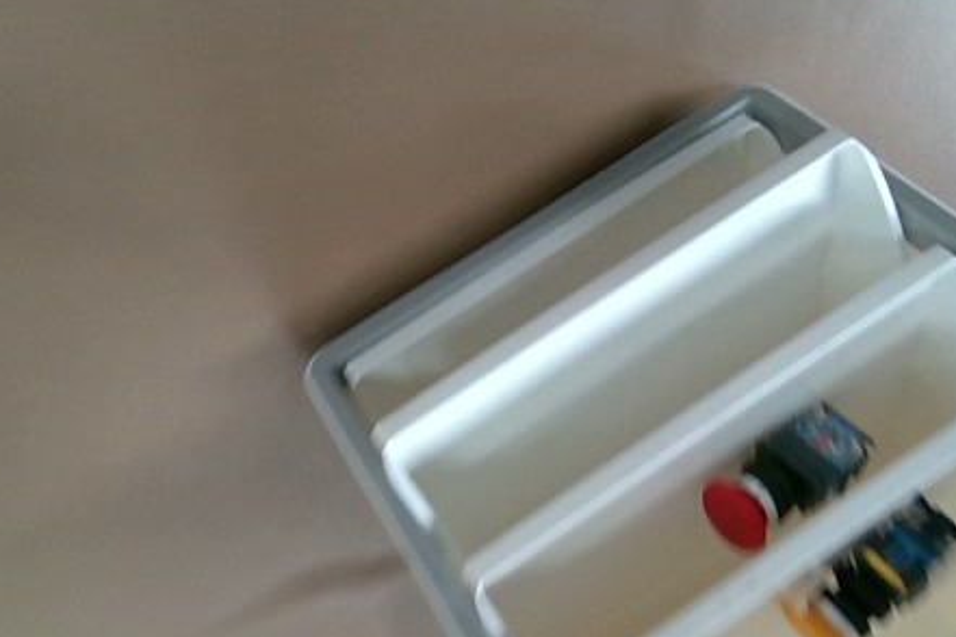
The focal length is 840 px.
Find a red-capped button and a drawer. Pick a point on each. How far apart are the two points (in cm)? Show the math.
Red-capped button: at (740, 514), depth ≈ 38.3 cm
Drawer: at (616, 291), depth ≈ 37.0 cm
Difference in the image plane ≈ 11.5 cm
Depth difference = 38.3 - 37.0 = 1.3 cm
Total distance = √(difference in the image plane² + depth difference²) = √(11.5² + 1.3²) = 11.6 cm
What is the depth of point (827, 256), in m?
0.438
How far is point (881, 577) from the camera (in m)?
0.351
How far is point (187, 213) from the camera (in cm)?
34.1
